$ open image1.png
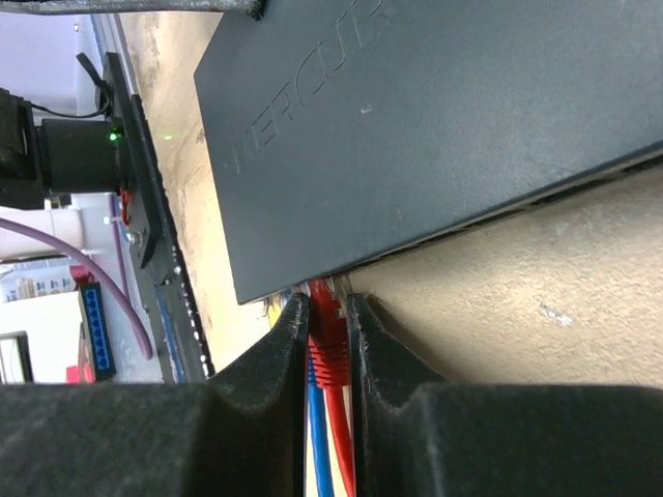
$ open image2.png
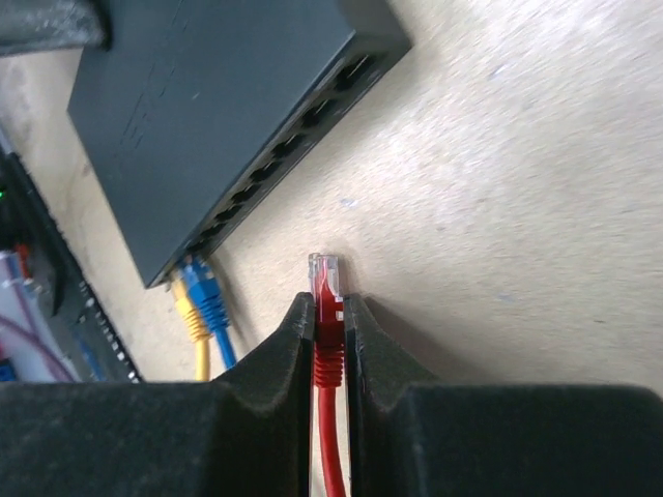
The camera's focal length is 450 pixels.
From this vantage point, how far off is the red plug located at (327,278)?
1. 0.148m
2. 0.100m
1. 0.148m
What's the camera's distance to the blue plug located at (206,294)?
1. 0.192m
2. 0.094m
1. 0.192m
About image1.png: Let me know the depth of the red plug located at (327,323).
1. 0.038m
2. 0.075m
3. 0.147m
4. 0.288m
3. 0.147m
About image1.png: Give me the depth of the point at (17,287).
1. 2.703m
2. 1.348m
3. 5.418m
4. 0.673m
4. 0.673m
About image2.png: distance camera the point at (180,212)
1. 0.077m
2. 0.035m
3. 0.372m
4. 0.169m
4. 0.169m
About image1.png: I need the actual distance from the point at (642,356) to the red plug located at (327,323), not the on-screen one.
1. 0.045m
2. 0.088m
2. 0.088m
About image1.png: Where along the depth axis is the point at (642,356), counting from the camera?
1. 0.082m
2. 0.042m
1. 0.082m
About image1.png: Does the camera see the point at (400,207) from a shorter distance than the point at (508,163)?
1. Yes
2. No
2. No
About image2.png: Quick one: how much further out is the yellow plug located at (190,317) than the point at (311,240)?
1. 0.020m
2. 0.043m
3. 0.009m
2. 0.043m
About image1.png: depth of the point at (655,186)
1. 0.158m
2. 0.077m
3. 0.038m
2. 0.077m
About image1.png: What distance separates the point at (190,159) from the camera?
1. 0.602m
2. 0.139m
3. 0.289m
3. 0.289m
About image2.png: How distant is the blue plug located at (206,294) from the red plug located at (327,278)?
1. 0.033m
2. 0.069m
2. 0.069m
